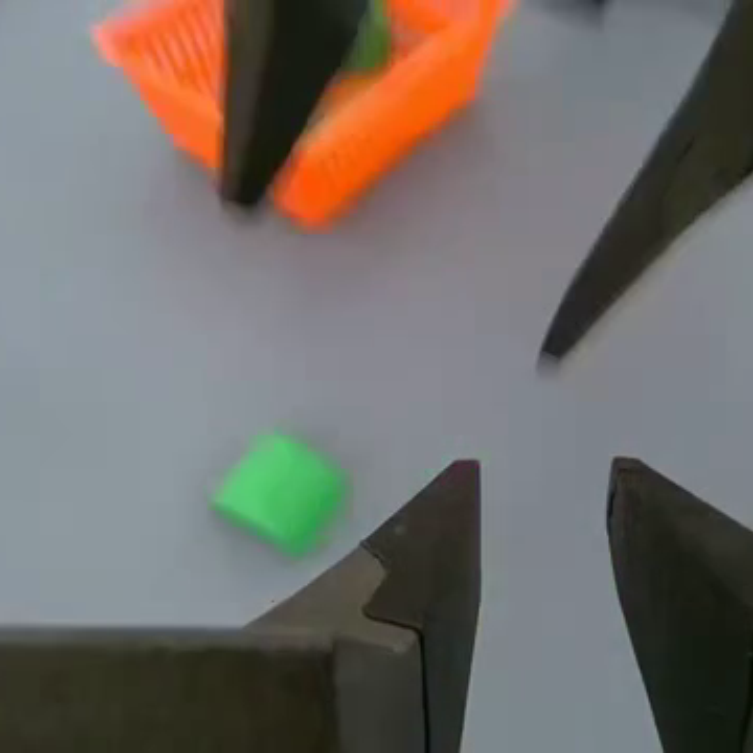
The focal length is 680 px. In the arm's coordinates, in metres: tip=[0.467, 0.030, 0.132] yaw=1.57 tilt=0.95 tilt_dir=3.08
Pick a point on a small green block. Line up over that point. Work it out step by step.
Small green block: pixel (281, 492)
Spot straight below the gripper: (477, 673)
Gap right in the picture ≈ -0.070 m
Gap up in the picture ≈ 0.054 m
Picture right, in the arm's axes = (cos(yaw), sin(yaw)) = (cos(1.57), sin(1.57)) = (0.001, 1.000)
Picture up, in the arm's axes = (-sin(yaw), cos(yaw)) = (-1.000, 0.001)
Move = gap right · picture right + gap up · picture up = -0.070 · (0.001, 1.000) + 0.054 · (-1.000, 0.001) = (-0.054, -0.070) m
New position = tip + move = (0.467, 0.030) + (-0.054, -0.070) = (0.413, -0.040) m
Distance to move = √((-0.054)² + (-0.070)²) = 0.088 m
Lined up already (within 0.02 m)? 0.088 ≥ 0.02, so no
